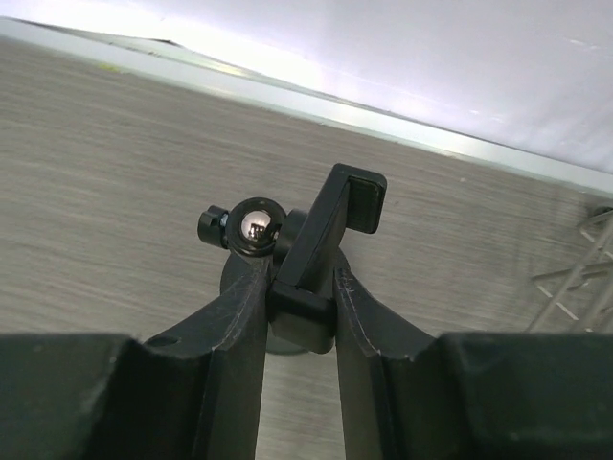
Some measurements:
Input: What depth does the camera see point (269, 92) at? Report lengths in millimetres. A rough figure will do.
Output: 382 millimetres
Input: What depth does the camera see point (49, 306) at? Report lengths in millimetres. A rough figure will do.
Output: 316 millimetres
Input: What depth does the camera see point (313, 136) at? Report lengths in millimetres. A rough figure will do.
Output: 362 millimetres
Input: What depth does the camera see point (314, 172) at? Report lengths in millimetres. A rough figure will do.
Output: 354 millimetres
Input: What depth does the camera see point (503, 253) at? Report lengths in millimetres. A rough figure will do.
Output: 344 millimetres
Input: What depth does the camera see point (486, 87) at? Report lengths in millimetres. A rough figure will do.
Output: 341 millimetres
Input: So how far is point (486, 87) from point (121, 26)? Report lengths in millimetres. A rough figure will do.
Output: 371 millimetres
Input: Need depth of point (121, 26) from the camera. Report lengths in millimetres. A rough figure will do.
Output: 389 millimetres
